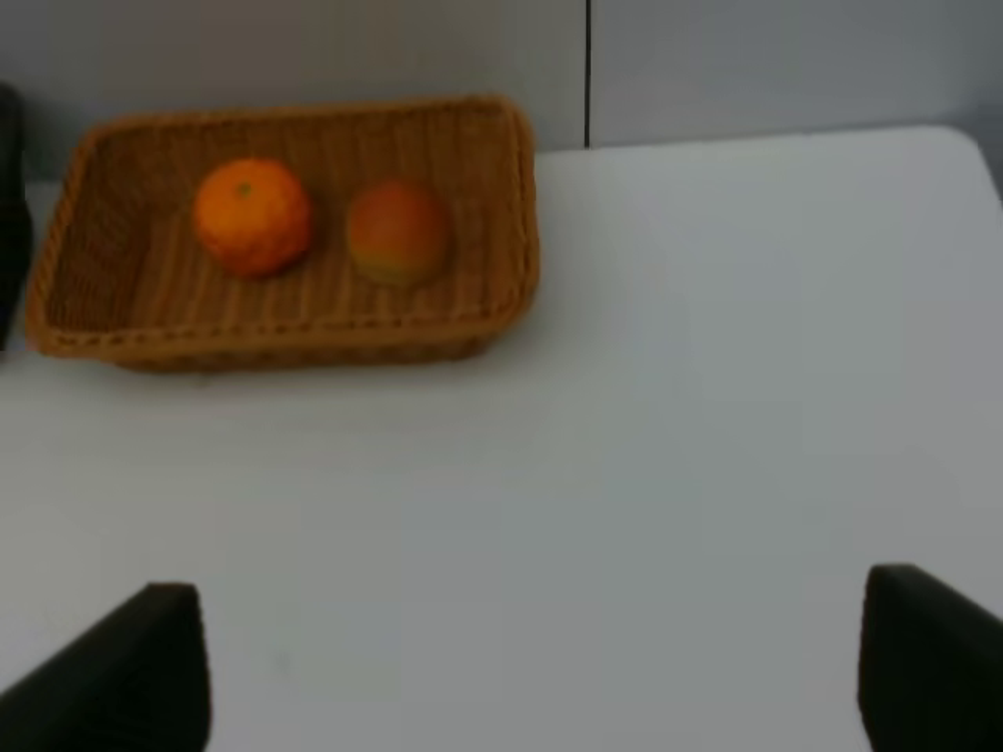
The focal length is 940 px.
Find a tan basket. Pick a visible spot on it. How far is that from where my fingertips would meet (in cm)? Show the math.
Where the fingertips would meet: at (536, 624), depth ≈ 12.0 cm
Tan basket: at (127, 290), depth ≈ 61.8 cm
Forward = object depth - fingertip depth = 61.8 - 12.0 = 49.8 cm
Right of the fingertips ≈ -24.6 cm
Down from the fingertips ≈ -9.0 cm
Straight-line distance = √(forward² + right² + down²) = √(49.8² + (-24.6)² + (-9.0)²) = 56.3 cm
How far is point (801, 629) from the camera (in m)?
0.477
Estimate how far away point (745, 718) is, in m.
0.455
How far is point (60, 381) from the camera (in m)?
0.598
